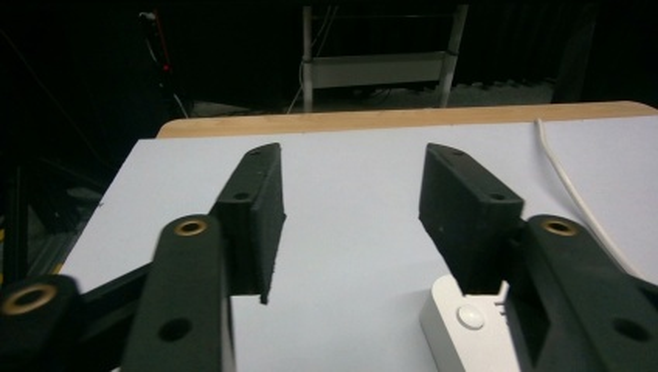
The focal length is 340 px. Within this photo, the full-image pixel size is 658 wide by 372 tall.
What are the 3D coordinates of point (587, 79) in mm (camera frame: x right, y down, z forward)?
(973, -402, 1259)

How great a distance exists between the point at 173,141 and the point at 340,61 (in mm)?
1508

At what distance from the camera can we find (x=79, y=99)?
113.1 cm

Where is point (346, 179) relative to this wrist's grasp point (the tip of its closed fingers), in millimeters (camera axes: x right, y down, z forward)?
(9, -10, 248)

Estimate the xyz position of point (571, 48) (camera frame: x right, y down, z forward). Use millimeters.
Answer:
(951, -540, 1310)

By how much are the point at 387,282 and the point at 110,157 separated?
4.466 feet

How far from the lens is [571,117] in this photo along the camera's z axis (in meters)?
0.53

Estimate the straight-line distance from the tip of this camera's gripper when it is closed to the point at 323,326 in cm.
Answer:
14.1

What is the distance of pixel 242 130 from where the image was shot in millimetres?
474

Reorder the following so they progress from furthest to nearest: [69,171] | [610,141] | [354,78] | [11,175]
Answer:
[354,78]
[69,171]
[11,175]
[610,141]

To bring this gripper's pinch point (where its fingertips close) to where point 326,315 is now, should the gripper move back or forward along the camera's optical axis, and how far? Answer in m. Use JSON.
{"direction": "forward", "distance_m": 0.114}

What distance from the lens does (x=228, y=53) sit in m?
1.73

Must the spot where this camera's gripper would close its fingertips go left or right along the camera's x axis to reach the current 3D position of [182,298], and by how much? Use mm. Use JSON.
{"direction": "left", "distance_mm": 34}

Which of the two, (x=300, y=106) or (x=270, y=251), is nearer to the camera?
(x=270, y=251)

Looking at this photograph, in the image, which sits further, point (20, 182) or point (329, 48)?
point (329, 48)

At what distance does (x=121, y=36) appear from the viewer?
3.717ft

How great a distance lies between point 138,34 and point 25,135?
0.49 meters

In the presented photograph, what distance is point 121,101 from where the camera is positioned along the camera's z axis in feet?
3.99

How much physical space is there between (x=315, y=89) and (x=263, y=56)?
384 mm

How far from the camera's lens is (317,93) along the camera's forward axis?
2.01 metres

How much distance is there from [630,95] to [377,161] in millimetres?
1262

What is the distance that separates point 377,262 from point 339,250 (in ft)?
0.11

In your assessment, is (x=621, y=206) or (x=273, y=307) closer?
(x=273, y=307)

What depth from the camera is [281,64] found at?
1.76 meters

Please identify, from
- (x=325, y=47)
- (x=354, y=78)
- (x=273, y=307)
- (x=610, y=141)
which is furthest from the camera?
(x=325, y=47)

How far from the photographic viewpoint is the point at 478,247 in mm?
82

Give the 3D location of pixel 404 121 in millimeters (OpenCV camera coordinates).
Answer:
(112, -96, 501)
